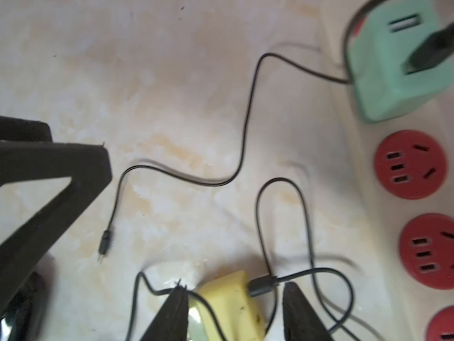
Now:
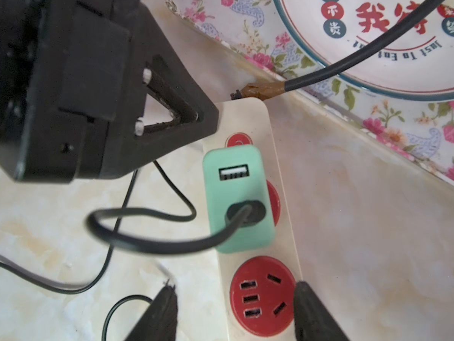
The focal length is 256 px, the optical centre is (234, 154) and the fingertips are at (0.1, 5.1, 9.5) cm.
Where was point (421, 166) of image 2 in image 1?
out of view
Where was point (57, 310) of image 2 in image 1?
[207, 200]
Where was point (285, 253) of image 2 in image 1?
[431, 125]
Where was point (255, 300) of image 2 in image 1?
[401, 168]
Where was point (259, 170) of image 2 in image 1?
[432, 17]
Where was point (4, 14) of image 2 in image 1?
out of view
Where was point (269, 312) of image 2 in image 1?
[418, 178]
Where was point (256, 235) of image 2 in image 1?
[431, 82]
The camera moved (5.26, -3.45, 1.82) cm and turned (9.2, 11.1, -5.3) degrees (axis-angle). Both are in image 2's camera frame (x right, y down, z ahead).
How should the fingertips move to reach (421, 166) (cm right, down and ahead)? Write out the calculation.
Same point in image 1: out of view, so can't triangulate
Estimated depth ≈ 17.3 cm
Right of the camera = (x - centre x) × depth / focal length = (421 - 234) × 17.3 / 256 = 12.6 cm
Down from the camera = (y - centre y) × depth / focal length = (166 - 154) × 17.3 / 256 = 0.8 cm
From the fingertips = (right, down, depth) - fingertips = (12.6, 0.8, 17.3) - (0.1, 5.1, 9.5) = (12.5, -4.3, 7.8) cm
If I closed now, would that point be between the fingertips? no
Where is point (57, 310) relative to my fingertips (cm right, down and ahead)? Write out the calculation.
Same point in image 1: (207, 200)
Lens distortion: small
Corrected for the turn = (207, 200) rotated by (-9.2, -11.1, 5.3) degrees = (146, 242)
Shift in x = 146 - 57 = 89 px
Pixels from centre = 146 - 234 = -88 px
Depth = (focal length × move right - pixels from centre × move ahead) / shift = (256 × 5.26 - (-88) × 1.82) / 89 = (1346.56 - (-160.16)) / 89 = 1506.72 / 89 = 16.9 cm
Right of the camera ≈ -11.7 cm
Down from the camera ≈ 9.6 cm
From the fingertips = (right, down, depth) - fingertips = (-11.7, 9.6, 16.9) - (0.1, 5.1, 9.5) = (-11.8, 4.5, 7.4) cm
If I closed now, would that point be between the fingertips? no
